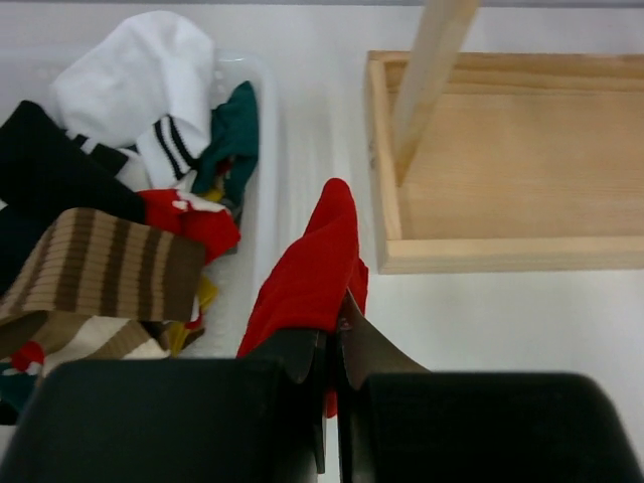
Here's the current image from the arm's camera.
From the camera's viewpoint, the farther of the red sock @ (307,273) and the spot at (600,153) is the spot at (600,153).
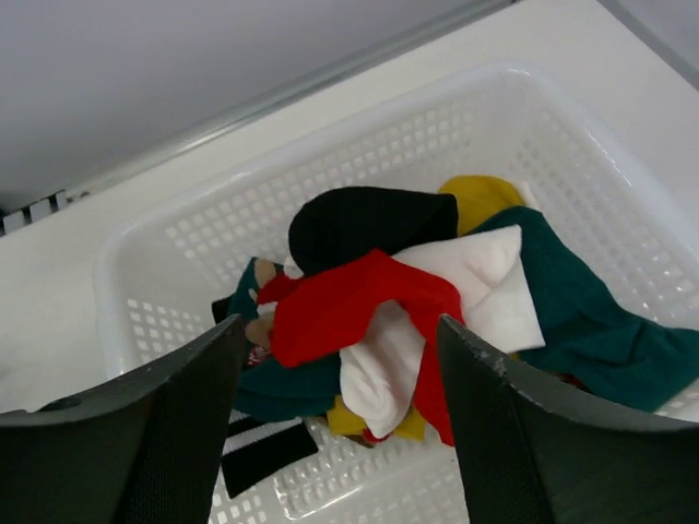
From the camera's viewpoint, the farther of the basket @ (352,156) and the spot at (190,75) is the spot at (190,75).
